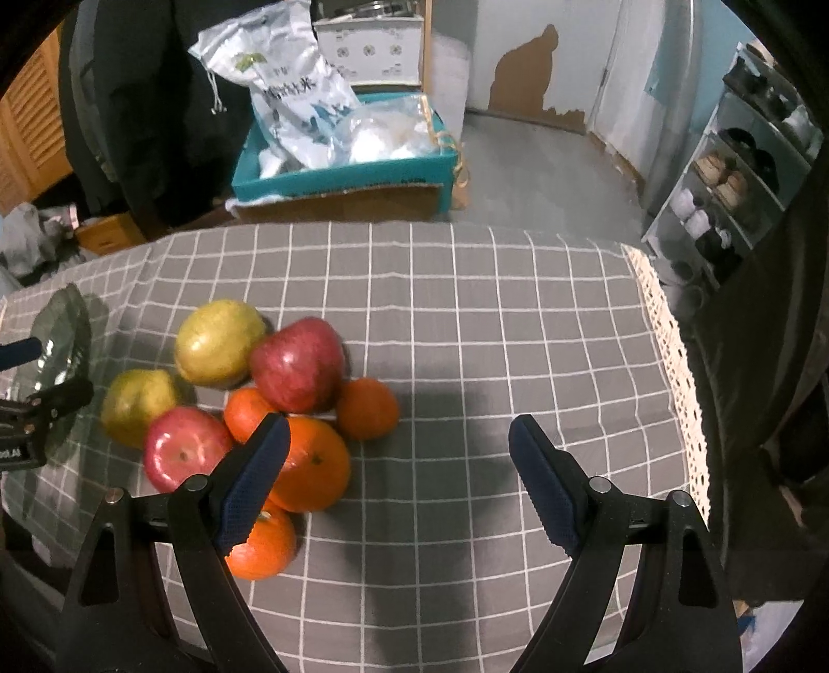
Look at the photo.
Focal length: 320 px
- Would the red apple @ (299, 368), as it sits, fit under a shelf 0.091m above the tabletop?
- Yep.
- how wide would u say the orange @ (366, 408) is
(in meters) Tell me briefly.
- Maybe 0.044m.
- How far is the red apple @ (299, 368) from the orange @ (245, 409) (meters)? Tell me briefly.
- Around 0.055m.
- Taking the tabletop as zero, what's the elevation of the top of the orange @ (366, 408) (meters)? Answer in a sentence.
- It reaches 0.036m.
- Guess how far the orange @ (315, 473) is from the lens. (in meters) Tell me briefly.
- 0.175m.
